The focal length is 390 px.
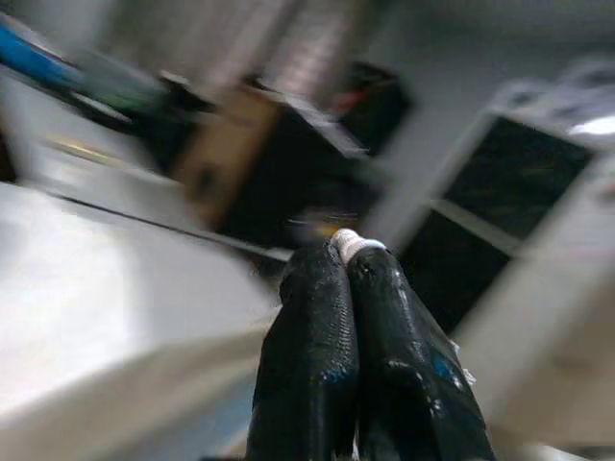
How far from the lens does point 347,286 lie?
0.244 ft

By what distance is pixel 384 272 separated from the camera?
0.08 m

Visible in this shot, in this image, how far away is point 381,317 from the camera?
0.07 meters

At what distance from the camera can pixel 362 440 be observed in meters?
0.06

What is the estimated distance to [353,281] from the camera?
78 mm

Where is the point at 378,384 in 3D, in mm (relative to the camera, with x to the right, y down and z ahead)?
(10, 23, 60)

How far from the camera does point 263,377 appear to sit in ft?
0.21

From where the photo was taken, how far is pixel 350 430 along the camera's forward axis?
6.1cm

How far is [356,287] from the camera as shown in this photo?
0.08 metres

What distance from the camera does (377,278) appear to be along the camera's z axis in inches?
2.97
